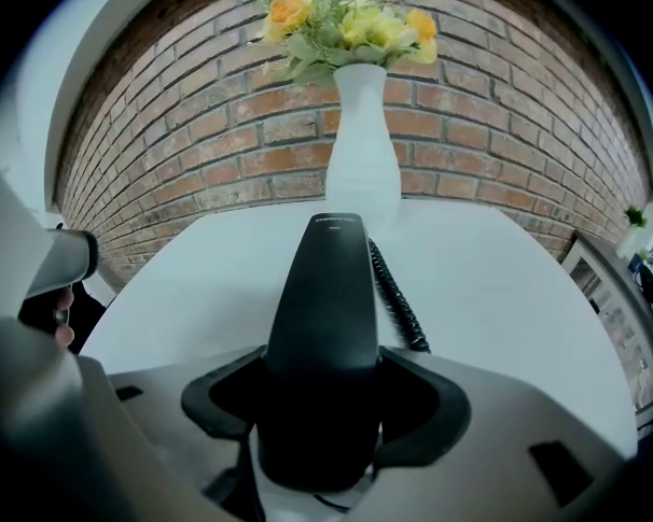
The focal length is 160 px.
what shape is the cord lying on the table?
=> It's coiled like a spring.
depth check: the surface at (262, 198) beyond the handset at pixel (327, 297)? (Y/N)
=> Y.
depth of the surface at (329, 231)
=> Maybe 13.7 cm.
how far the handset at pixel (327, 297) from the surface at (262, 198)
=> My estimate is 33.8 cm.
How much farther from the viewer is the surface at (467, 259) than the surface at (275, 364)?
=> Roughly 8.9 cm farther from the camera.
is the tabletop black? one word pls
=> No
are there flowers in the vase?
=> Yes, yellow and orange ones.
